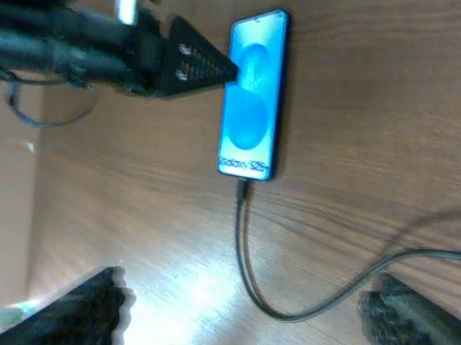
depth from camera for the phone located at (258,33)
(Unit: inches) Approximately 12.9 inches.
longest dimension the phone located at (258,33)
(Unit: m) Approximately 0.158 meters.
